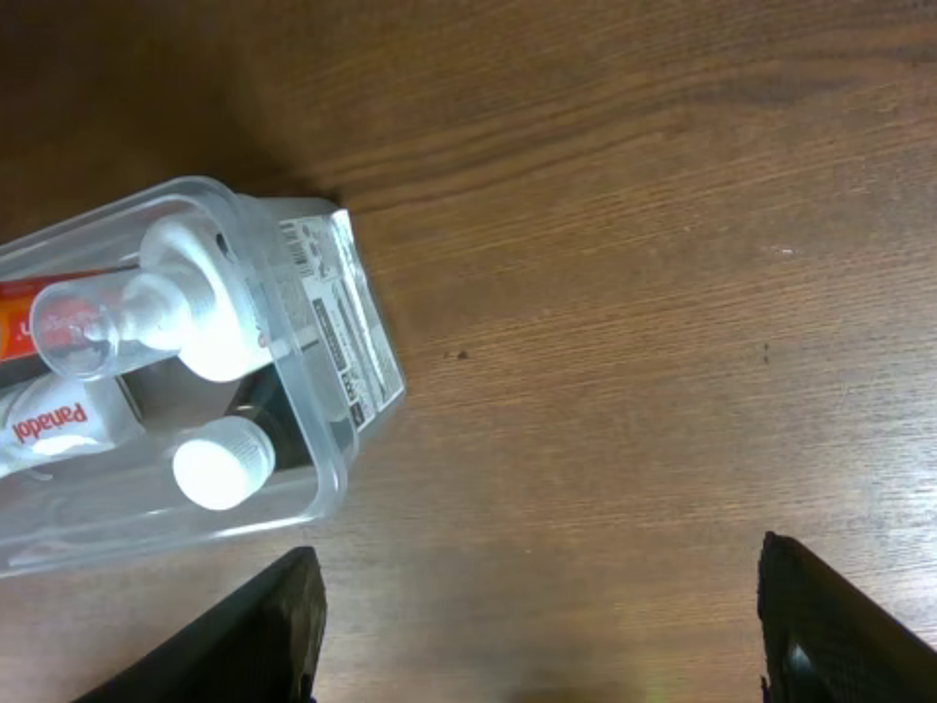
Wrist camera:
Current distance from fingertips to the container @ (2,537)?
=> 0.341 meters.
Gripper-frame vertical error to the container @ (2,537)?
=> Down 0.145 meters.
